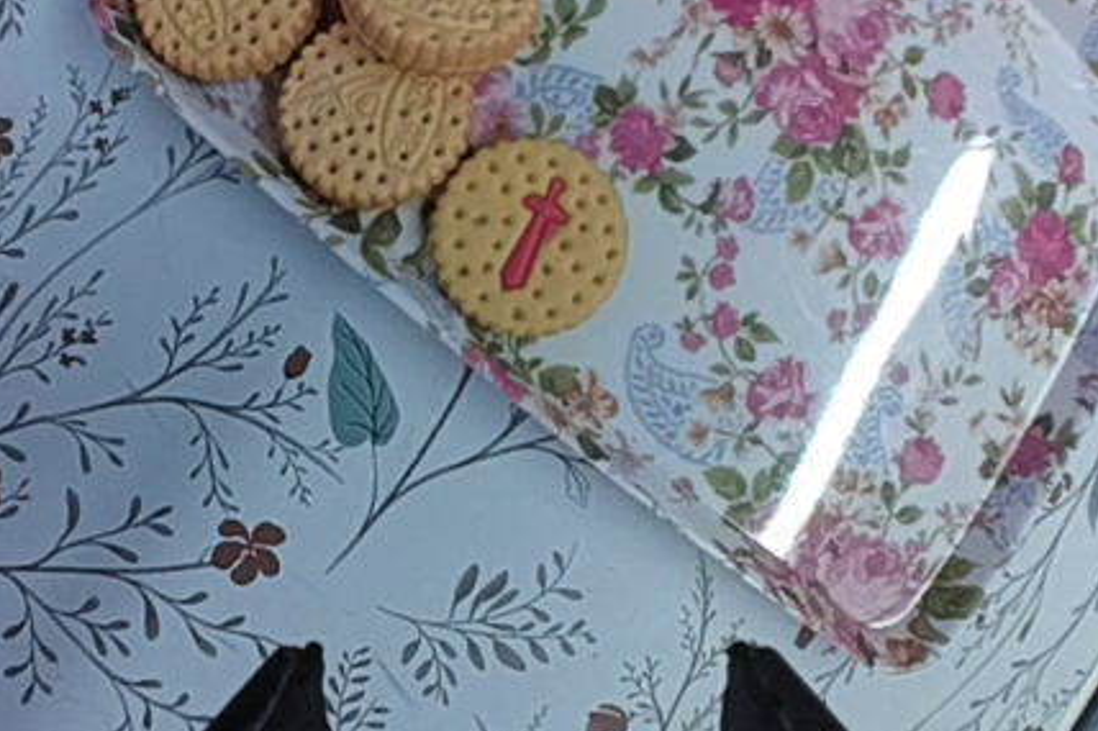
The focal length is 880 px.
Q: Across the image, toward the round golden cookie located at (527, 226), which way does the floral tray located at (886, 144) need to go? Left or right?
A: left
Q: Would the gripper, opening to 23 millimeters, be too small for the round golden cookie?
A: yes
